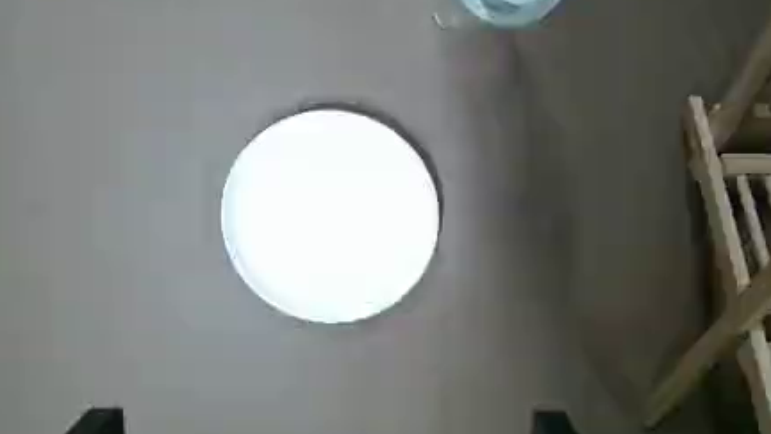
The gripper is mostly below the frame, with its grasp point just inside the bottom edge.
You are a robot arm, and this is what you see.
Q1. Tell me the along-axis distance from the gripper's tips to the pale plate at column 334, row 213. Use m. Just the number.
A1. 0.45

